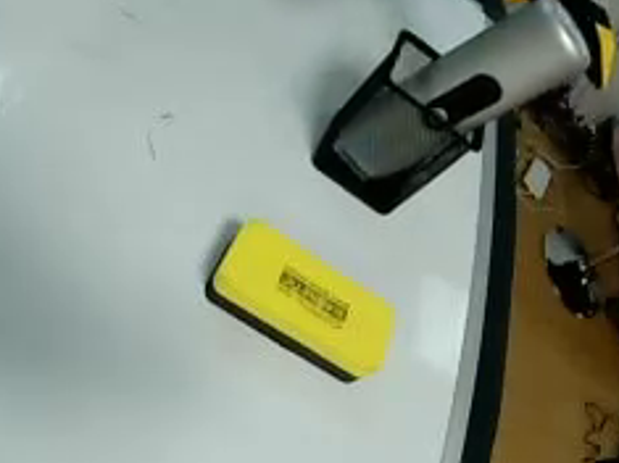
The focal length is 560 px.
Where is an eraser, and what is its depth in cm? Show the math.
Position in the image: (301, 298)
Opposite edges: (221, 250), (385, 355)
Size in the image = sqrt((385 - 221)^2 + (355 - 250)^2) = 195 px
Real size ≈ 11.4 cm
Depth = focal length * real size / size in the image = 560 * 11.4 / 195 = 32.7 cm
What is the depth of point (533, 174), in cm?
193.3
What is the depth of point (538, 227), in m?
1.85
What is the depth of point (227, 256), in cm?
30.6
